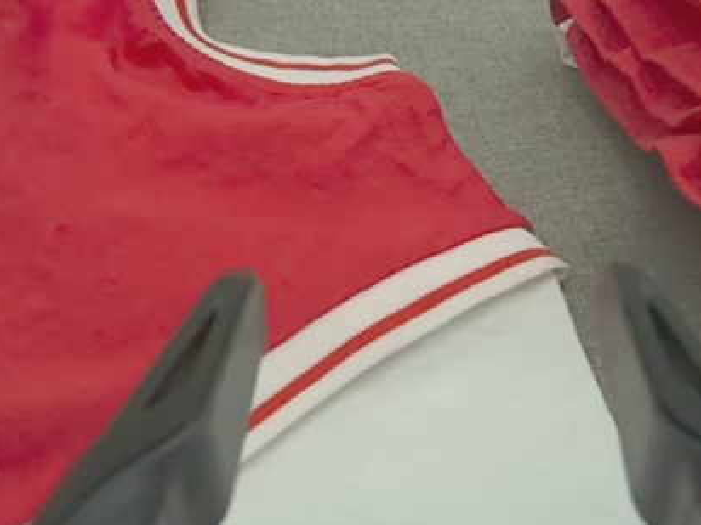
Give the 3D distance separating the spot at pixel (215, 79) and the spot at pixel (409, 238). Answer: It's about 90 mm.
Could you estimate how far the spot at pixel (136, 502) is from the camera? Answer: Estimated at 76 mm.
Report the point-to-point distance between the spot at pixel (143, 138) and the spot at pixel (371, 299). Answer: Roughly 86 mm.
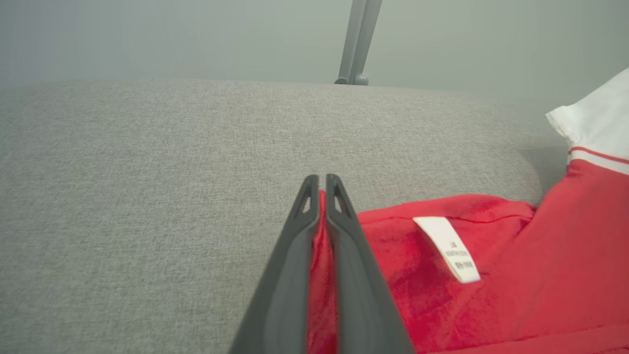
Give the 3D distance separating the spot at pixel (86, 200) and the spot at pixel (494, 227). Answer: It's about 276 mm.
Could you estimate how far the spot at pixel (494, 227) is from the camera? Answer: Estimated at 160 mm.
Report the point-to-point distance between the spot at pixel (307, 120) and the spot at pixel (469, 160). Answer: Roughly 163 mm.
